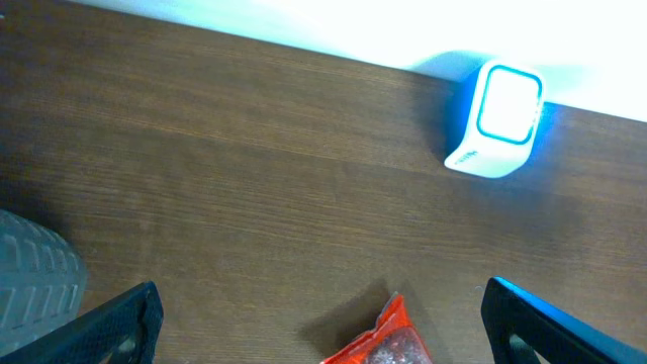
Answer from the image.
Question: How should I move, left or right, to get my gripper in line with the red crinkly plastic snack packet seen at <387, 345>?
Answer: right

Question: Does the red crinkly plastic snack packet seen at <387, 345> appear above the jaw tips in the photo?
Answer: no

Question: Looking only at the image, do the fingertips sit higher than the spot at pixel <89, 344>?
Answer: yes

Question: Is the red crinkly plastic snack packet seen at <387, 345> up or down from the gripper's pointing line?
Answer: down

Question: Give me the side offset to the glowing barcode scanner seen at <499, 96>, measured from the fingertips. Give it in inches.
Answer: right: 8.1 in

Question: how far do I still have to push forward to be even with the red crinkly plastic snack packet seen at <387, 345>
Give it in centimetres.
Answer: roughly 15.4 cm

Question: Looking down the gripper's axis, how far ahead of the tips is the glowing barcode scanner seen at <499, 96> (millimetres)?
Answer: roughly 320 mm

